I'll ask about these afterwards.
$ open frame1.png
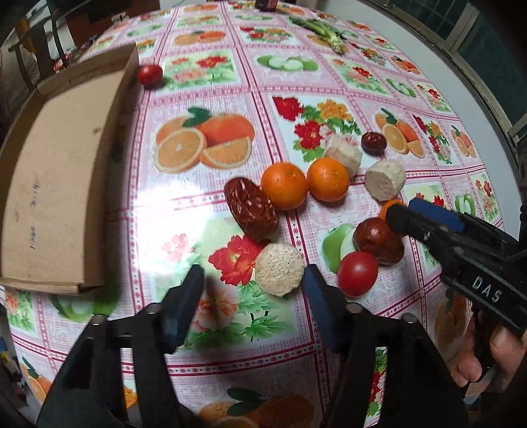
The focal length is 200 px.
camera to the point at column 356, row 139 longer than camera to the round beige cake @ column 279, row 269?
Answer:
yes
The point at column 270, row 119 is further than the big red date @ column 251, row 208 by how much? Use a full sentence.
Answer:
The depth offset of the point at column 270, row 119 relative to the big red date @ column 251, row 208 is 5.5 cm.
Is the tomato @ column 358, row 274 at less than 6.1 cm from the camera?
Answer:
no
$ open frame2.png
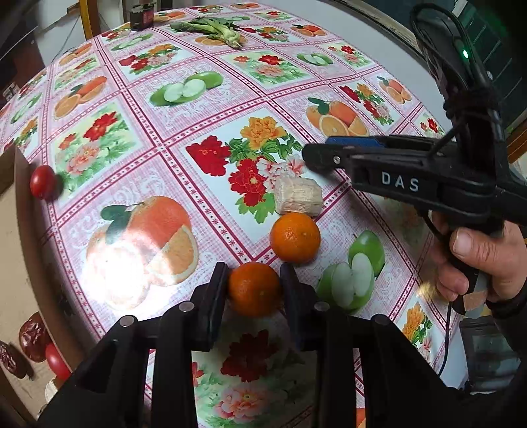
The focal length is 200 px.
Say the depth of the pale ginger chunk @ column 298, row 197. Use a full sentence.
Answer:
In camera coordinates, the pale ginger chunk @ column 298, row 197 has a depth of 13.2 cm.
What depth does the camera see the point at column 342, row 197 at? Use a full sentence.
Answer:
The depth of the point at column 342, row 197 is 17.0 cm.
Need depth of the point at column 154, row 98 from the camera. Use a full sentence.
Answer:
The range from the camera to the point at column 154, row 98 is 17.3 cm.
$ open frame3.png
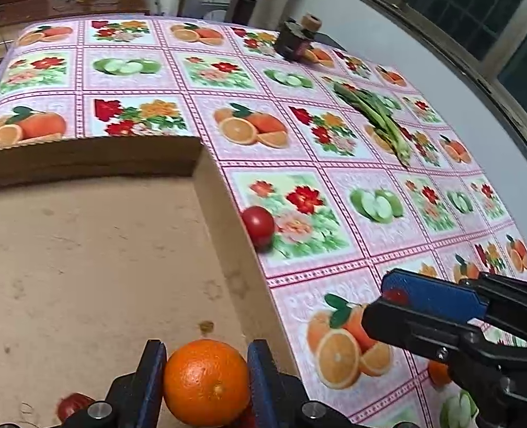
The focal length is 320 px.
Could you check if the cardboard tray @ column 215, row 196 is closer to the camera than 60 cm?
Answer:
yes
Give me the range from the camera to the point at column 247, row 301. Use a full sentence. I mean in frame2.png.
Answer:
The point at column 247, row 301 appears at a camera distance of 10.2 cm.
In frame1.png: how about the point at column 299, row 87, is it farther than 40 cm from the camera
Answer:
no
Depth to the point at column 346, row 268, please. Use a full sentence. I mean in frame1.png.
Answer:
The point at column 346, row 268 has a depth from the camera of 12.3 cm.
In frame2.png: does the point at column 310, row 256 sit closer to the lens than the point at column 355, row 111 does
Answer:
yes
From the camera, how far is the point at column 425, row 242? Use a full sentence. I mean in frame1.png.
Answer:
The point at column 425, row 242 has a depth from the camera of 9.3 cm.
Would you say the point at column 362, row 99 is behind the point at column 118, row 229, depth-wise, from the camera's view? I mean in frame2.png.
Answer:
yes
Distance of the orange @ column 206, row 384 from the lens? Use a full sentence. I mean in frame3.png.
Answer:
Looking through the camera, the orange @ column 206, row 384 is about 9.3 cm away.
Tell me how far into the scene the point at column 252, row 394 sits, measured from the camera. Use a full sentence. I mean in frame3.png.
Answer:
The point at column 252, row 394 appears at a camera distance of 9.7 cm.
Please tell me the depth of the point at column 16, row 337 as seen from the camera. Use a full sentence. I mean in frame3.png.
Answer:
The distance between the lens and the point at column 16, row 337 is 13.8 cm.
